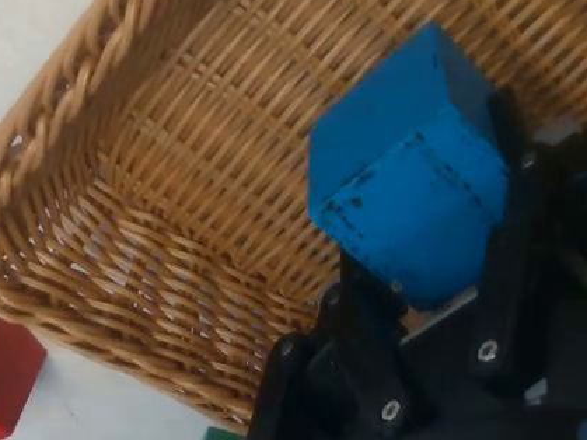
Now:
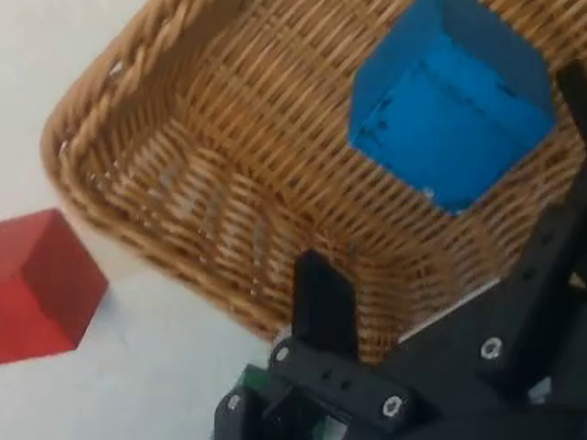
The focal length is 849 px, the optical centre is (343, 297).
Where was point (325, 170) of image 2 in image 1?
[274, 227]
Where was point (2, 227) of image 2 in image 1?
out of view
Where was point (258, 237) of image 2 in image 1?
[204, 305]
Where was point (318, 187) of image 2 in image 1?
[269, 245]
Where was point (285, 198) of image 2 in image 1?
[232, 258]
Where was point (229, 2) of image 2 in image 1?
[144, 56]
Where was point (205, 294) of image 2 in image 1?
[145, 378]
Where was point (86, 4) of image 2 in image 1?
out of view
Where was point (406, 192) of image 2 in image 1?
hidden
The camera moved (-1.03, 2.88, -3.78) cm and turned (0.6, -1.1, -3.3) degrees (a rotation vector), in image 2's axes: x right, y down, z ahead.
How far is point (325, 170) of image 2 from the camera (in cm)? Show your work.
Same point in image 1: (274, 227)
Lens distortion: small
Corrected for the turn = (274, 227) rotated by (-0.6, 1.1, 3.3) degrees = (294, 233)
Parallax in y = 233 - 170 = 63 px
Pixels from centre = 233 - 297 = -64 px
Depth = (focal length * move down - pixels from centre * move ahead) / parallax = (849 * 2.88 - (-64) * (-3.78)) / 63 = (2445.12 - 241.92) / 63 = 2203.2 / 63 = 35.0 cm
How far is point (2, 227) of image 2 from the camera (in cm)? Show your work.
Same point in image 1: out of view, so can't triangulate
Depth: about 40.3 cm
